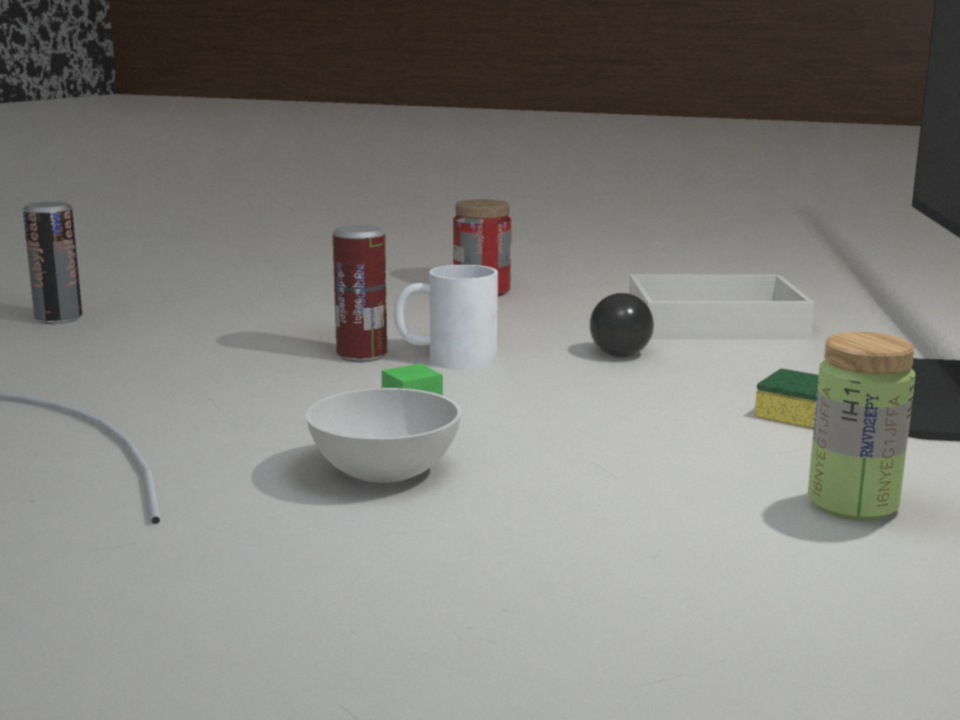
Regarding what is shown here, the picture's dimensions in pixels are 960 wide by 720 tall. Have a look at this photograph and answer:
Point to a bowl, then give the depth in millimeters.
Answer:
[384,422], 936 millimeters

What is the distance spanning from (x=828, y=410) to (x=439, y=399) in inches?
11.82

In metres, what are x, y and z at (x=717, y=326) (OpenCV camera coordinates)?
(0.261, -0.037, 1.263)

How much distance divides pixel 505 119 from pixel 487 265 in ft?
8.754

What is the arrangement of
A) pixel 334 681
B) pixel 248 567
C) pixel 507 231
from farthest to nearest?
pixel 507 231
pixel 248 567
pixel 334 681

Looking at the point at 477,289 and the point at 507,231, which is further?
the point at 507,231

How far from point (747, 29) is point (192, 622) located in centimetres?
371.5

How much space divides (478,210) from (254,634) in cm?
83.9

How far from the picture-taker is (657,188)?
2.392 m

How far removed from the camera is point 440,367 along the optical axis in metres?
1.161

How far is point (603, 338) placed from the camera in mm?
1173

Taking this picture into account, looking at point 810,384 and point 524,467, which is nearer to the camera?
point 524,467

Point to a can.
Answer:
(52, 262)

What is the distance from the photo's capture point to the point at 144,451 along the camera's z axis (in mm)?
933

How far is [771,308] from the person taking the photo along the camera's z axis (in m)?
1.258

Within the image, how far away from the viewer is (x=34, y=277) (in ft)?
4.266

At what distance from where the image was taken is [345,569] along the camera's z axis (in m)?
0.735

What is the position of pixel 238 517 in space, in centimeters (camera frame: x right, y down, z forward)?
(-17.0, 11.1, 81.1)

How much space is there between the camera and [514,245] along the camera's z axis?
1785 millimetres
